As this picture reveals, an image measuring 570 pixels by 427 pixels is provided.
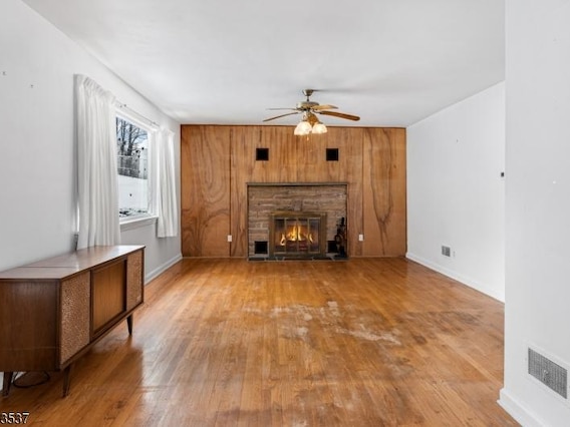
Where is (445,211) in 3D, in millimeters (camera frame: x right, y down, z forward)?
(2490, -24, 5756)

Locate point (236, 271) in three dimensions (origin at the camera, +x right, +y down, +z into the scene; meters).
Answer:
(-0.77, 0.92, 6.00)

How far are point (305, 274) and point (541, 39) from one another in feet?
14.6

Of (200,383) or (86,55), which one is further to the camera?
(86,55)

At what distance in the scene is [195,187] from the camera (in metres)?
7.19

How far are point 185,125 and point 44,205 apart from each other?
4541 millimetres

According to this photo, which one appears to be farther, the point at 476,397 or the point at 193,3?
the point at 193,3

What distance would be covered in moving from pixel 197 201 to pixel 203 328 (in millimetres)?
4107

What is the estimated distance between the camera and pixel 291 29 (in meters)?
3.04

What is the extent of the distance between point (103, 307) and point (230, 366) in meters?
1.02

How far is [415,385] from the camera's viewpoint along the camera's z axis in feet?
7.66

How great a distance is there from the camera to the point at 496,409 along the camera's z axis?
2.06 metres

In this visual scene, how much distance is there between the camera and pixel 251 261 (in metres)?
6.85

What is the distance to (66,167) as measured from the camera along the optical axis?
10.5 feet

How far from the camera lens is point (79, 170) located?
3.30m

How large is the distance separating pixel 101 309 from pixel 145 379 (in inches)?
24.6

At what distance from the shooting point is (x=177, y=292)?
4.69 m

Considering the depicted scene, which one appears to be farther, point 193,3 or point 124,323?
point 124,323

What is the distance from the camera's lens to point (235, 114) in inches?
244

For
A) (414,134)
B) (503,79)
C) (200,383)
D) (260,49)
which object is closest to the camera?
(200,383)

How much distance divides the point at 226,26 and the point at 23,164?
70.8 inches

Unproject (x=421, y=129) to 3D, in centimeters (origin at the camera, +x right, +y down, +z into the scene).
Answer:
(243, -149, 658)

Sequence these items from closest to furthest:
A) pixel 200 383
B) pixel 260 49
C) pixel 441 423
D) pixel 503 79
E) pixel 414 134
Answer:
pixel 441 423
pixel 200 383
pixel 260 49
pixel 503 79
pixel 414 134
